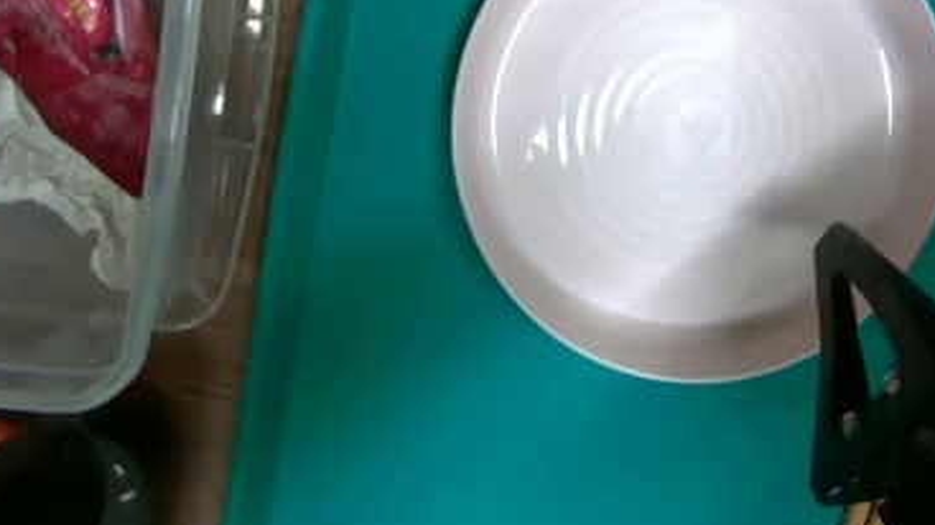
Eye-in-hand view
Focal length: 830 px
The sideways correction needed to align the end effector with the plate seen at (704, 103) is 7.8 centimeters right.
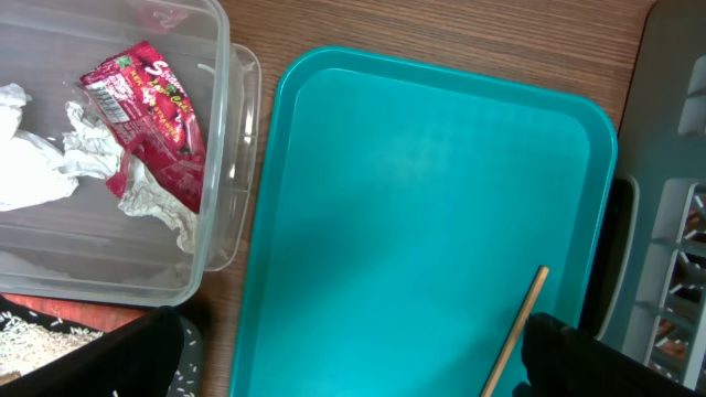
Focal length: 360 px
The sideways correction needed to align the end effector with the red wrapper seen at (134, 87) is 16.7 centimeters left.
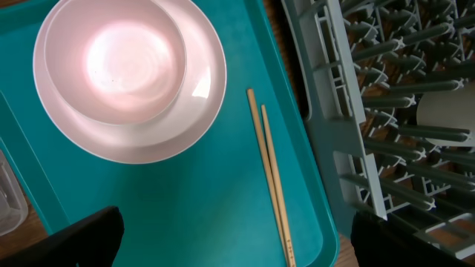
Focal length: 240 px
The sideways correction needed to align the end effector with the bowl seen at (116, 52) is 12.7 centimeters left.
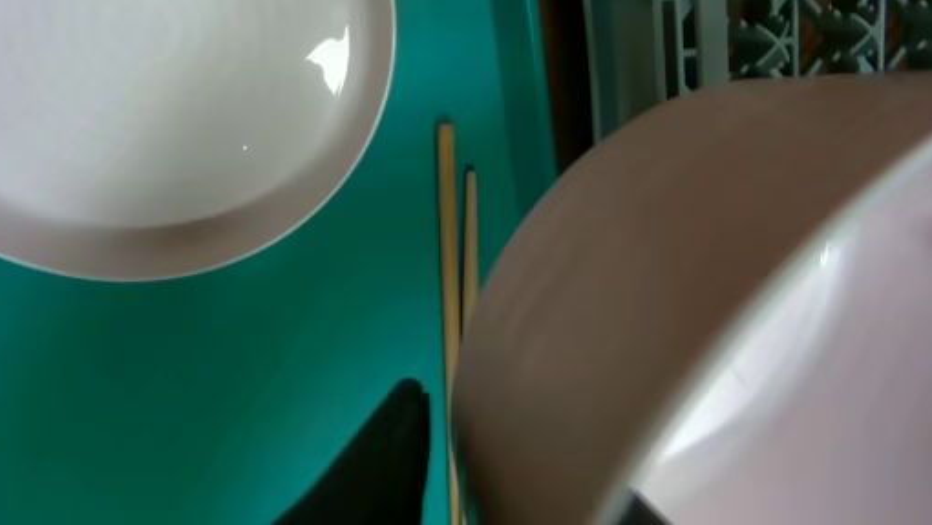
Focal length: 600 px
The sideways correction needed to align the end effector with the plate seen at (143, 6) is 12.3 centimeters left.
